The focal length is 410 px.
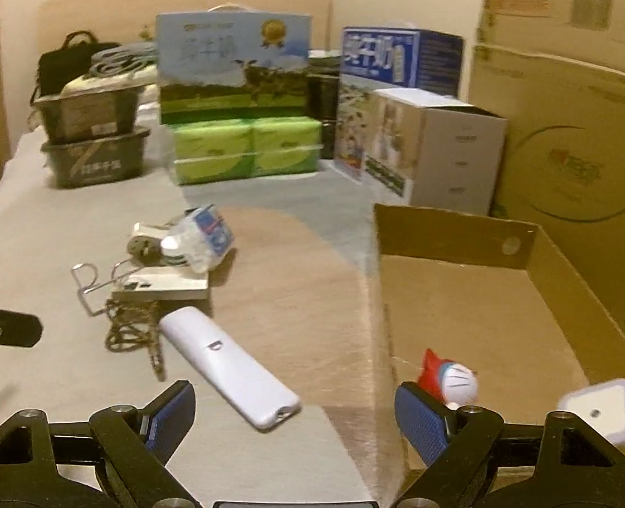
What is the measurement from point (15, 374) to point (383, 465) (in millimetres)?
298

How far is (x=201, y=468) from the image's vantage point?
0.752ft

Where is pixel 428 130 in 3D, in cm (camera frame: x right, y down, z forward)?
(12.8, -13.8, 43.6)

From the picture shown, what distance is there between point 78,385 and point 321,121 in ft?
2.206

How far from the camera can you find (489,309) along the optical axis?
0.405 m

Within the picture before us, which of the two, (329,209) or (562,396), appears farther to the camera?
(329,209)

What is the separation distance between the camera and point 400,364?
32.8 cm

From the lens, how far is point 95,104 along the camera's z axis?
60.6 cm

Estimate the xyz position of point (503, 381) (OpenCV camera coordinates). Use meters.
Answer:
(0.162, 0.104, 0.313)

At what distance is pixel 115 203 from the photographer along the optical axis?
59.2cm

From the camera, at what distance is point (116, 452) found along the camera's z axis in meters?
0.068

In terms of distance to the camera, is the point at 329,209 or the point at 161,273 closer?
the point at 161,273

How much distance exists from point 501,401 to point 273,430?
181 millimetres

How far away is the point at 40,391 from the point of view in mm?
263

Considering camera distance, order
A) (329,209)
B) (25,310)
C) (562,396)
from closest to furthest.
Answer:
(562,396)
(25,310)
(329,209)

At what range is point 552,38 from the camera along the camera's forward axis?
1.251 ft

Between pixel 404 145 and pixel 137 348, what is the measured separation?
0.358 m

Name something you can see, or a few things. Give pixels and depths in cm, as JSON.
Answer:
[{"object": "cardboard tray", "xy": [463, 232], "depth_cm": 46.6}]
